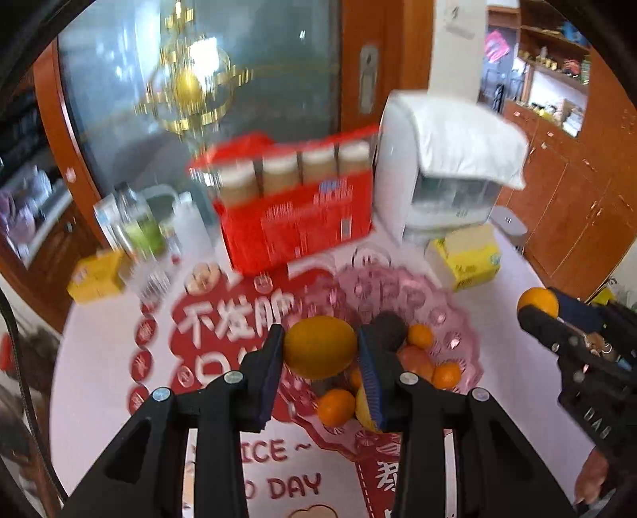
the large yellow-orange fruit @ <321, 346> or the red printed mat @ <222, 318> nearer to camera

The large yellow-orange fruit, I think.

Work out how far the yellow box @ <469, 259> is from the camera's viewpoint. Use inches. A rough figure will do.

It's roughly 15 inches from the lens.

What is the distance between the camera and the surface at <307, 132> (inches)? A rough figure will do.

18 inches or so.

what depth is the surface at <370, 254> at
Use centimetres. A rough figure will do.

Around 46 centimetres.

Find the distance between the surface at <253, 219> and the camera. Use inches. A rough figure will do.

The depth is 14 inches.

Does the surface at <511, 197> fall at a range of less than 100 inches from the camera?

Yep

